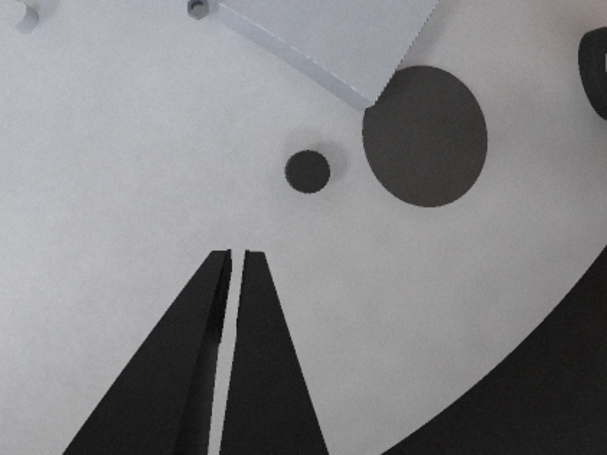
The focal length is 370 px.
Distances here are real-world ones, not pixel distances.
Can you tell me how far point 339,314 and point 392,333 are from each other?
45 mm

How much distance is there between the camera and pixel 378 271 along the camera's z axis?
0.249m

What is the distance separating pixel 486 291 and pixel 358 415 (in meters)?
0.139

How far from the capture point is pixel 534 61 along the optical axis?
24.3 centimetres

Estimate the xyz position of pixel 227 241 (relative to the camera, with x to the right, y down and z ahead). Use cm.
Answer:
(-4.8, 0.9, 23.0)

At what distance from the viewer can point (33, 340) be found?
0.718 ft

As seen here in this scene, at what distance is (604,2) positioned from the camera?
248mm

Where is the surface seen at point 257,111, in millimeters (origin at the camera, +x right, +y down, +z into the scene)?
(-28, -71, 219)

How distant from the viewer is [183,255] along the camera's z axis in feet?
0.744

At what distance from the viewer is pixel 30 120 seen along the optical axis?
19.5cm

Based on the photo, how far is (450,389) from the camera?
27.8 cm

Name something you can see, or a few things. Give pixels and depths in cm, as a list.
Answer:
- nut (198,13): 19.6 cm
- coaster (426,137): 23.4 cm
- cap (307,172): 21.6 cm
- box (332,6): 18.4 cm

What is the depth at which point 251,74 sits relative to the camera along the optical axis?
0.215 metres

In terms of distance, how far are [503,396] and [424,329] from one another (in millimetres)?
188
